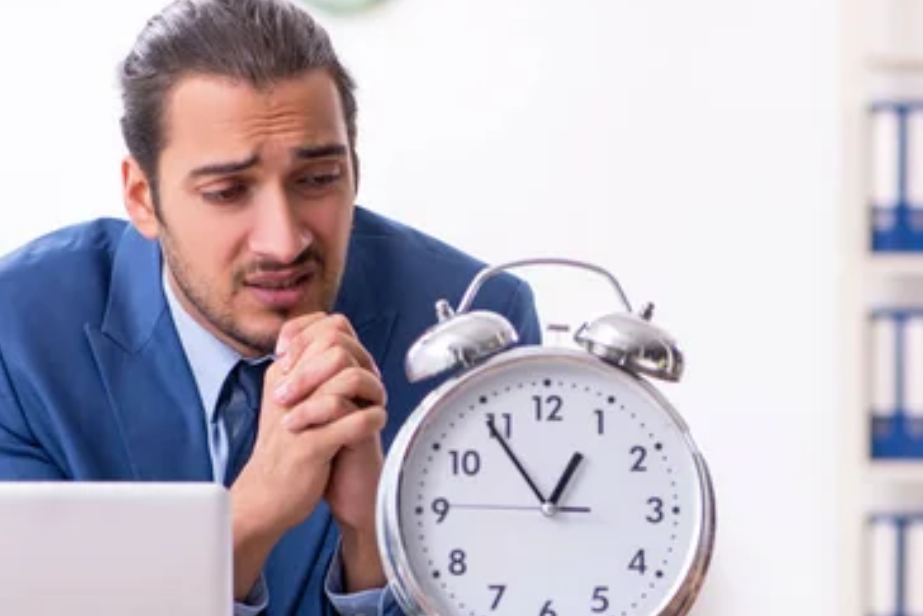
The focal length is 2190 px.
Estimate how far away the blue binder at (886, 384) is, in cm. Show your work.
Opposite edges: (884, 309), (883, 459)
Actual size ≈ 30.3 cm
Size in the image = √((884 - 883)² + (459 - 309)²) = 150 px
Depth = focal length · actual size / size in the image = 2190 · 30.3 / 150 = 442.4 cm
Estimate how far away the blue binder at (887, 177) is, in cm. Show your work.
Opposite edges: (885, 102), (885, 251)
Actual size ≈ 29.8 cm
Size in the image = 251 - 102 = 149 px
Depth = focal length · actual size / size in the image = 2190 · 29.8 / 149 = 438.0 cm
